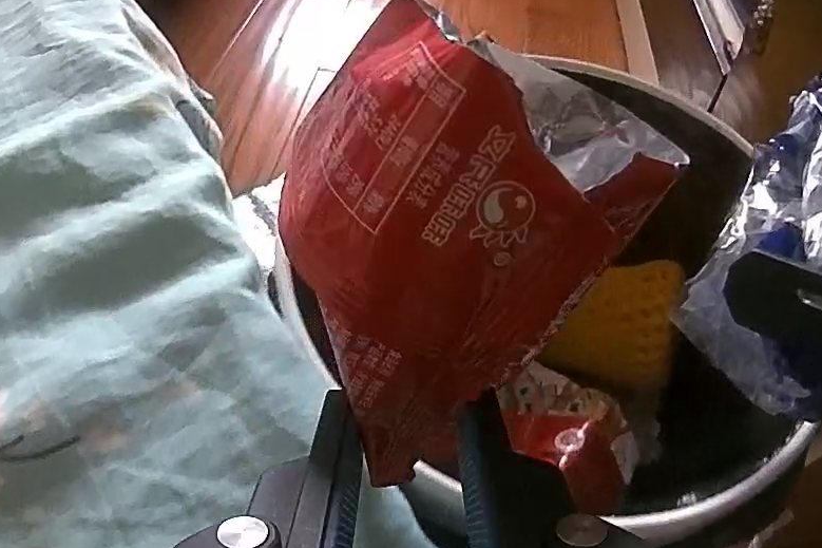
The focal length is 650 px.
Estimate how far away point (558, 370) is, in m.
0.30
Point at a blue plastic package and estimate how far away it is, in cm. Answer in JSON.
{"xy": [811, 190], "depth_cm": 14.5}
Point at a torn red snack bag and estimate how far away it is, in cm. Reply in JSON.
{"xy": [460, 190], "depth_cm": 9.1}
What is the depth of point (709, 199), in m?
0.27
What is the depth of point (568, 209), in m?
0.09
